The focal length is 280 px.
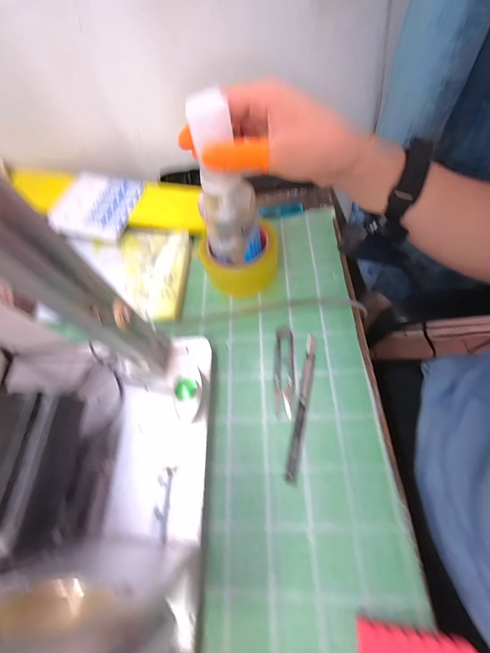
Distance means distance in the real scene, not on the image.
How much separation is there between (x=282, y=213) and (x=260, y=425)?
311 mm

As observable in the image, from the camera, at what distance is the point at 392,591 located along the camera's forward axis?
22.3 centimetres

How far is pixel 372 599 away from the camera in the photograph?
223 millimetres

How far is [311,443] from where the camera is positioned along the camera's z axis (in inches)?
11.03

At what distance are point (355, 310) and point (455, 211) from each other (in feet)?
0.436

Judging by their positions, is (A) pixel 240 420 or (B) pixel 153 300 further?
(B) pixel 153 300

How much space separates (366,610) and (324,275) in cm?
33.0

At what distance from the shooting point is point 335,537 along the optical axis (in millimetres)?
246

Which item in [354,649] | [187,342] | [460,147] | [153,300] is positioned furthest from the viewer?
[460,147]

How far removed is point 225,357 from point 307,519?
0.592 feet

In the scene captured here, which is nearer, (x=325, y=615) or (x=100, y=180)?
(x=325, y=615)

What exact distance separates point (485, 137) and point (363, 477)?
47.5 cm

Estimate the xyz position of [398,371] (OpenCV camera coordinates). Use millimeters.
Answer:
(219, 64, 397)

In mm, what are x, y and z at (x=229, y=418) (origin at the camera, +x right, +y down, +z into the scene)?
(-16, 100, 301)

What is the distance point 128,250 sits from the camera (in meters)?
0.406

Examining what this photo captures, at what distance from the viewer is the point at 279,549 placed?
248 mm

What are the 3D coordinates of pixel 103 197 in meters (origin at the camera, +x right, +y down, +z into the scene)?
(-0.219, -0.200, 0.432)

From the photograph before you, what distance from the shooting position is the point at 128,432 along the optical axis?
29.2 cm

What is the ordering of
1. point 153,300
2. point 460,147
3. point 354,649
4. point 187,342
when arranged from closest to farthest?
point 354,649, point 187,342, point 153,300, point 460,147

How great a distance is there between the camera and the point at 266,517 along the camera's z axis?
262mm

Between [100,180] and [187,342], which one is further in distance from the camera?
[100,180]

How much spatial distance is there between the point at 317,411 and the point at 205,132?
11.02 inches

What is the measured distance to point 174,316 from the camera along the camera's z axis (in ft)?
1.207
